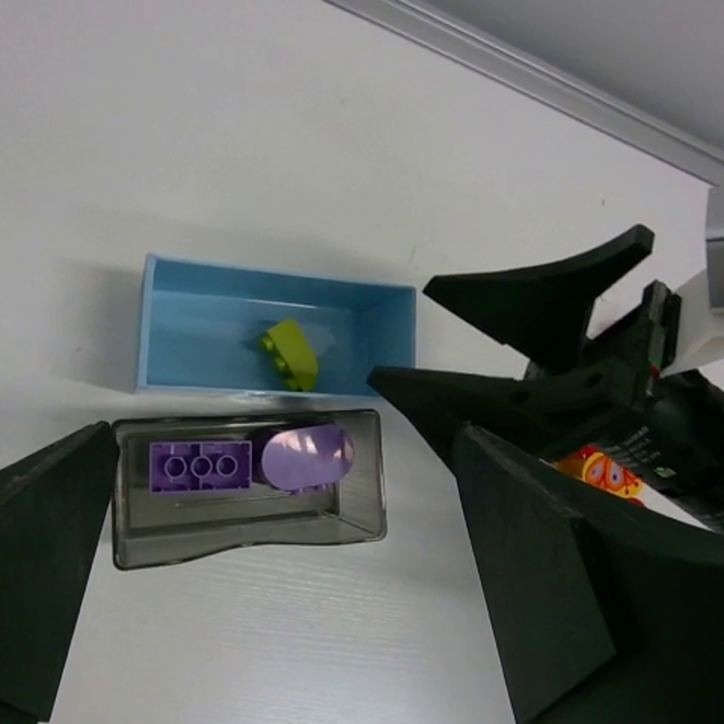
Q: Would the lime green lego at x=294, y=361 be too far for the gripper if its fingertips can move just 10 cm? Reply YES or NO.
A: YES
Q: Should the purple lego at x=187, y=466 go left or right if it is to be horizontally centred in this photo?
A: right
